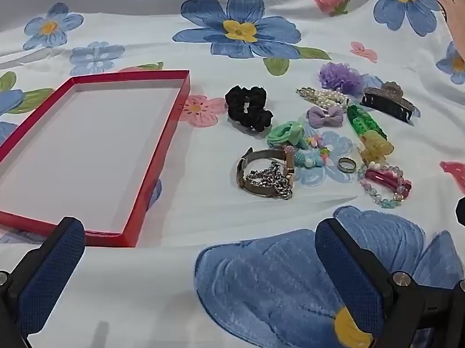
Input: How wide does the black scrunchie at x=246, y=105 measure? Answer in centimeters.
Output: The width across the black scrunchie at x=246, y=105 works out to 4.8 centimeters.
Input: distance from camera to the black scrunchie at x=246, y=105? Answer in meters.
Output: The range from the camera to the black scrunchie at x=246, y=105 is 0.353 meters.
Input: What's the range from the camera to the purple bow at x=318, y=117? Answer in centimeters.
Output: The depth of the purple bow at x=318, y=117 is 33.7 centimeters.
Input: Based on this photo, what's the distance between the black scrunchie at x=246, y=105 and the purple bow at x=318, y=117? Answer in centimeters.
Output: The straight-line distance between the black scrunchie at x=246, y=105 and the purple bow at x=318, y=117 is 9.7 centimeters.
